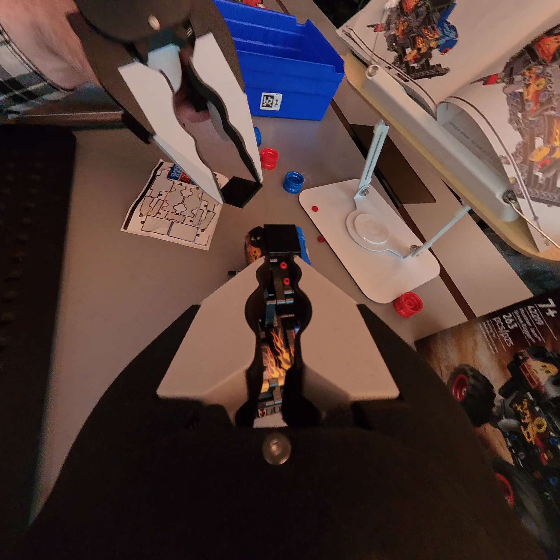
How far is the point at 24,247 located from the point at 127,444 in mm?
298

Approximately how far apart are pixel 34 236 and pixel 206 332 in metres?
0.289

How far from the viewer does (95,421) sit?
5.7 cm

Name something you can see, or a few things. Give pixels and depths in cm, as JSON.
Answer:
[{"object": "partly built lego truck", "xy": [278, 351], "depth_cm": 20.6}, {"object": "ribbed blue bin", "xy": [287, 65], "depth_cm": 41.9}]

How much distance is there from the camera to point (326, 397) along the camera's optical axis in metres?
0.068

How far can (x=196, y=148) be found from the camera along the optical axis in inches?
7.18

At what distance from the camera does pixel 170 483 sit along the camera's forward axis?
4.4 centimetres

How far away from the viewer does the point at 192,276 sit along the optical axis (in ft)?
0.948

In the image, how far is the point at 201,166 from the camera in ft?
0.607

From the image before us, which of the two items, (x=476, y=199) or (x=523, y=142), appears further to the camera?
(x=476, y=199)

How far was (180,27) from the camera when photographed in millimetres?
165

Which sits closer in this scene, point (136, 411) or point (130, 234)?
point (136, 411)

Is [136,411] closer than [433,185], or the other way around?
[136,411]

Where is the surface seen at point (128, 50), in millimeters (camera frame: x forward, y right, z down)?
(163, -102, -154)

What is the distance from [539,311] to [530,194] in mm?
93

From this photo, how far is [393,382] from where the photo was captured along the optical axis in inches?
2.62

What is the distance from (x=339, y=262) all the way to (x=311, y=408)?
0.660ft

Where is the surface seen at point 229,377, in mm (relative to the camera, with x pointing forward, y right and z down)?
(67, -14, 27)
